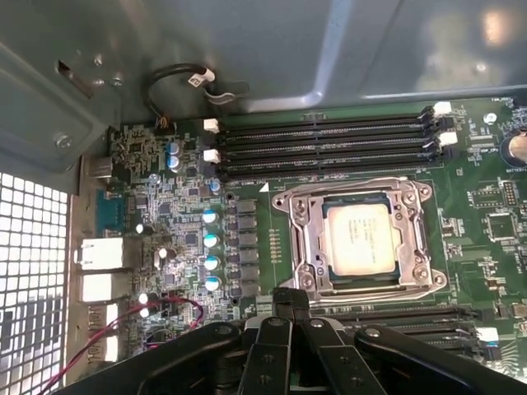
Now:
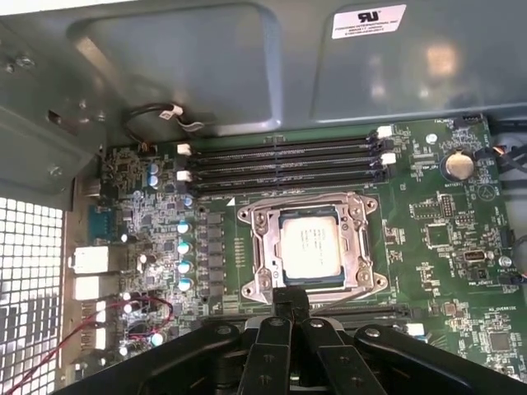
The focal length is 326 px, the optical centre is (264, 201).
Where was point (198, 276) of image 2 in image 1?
[227, 273]
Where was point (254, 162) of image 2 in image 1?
[291, 142]
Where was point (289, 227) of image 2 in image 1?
[334, 216]
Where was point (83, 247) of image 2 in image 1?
[91, 238]
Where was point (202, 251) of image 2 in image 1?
[232, 244]
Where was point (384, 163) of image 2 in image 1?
[442, 144]
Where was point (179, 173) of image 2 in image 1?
[205, 152]
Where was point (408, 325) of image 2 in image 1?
[478, 329]
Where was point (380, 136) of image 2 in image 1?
[436, 113]
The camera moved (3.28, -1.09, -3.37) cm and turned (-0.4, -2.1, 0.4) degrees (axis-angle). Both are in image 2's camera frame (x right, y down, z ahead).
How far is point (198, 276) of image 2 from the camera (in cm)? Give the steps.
In image 1: (227, 273)
Lens distortion: small
Corrected for the turn = (227, 273) rotated by (0.4, 2.1, -0.4) degrees = (240, 271)
Disparity in x = 240 - 198 = 42 px
Pixels from centre = 240 - 264 = -24 px
Depth = (focal length · move right - pixels from centre · move ahead) / disparity = (326 · 3.28 - (-24) · (-3.37)) / 42 = (1069.28 - 80.88) / 42 = 988.4 / 42 = 23.5 cm
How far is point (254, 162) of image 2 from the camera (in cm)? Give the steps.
In image 1: (291, 142)
Lens distortion: small
Corrected for the turn = (291, 142) rotated by (0.4, 2.1, -0.4) degrees = (303, 139)
Disparity in x = 303 - 254 = 49 px
Pixels from centre = 303 - 264 = 39 px
Depth = (focal length · move right - pixels from centre · move ahead) / disparity = (326 · 3.28 - 39 · (-3.37)) / 49 = (1069.28 - (-131.43)) / 49 = 1200.71 / 49 = 24.5 cm
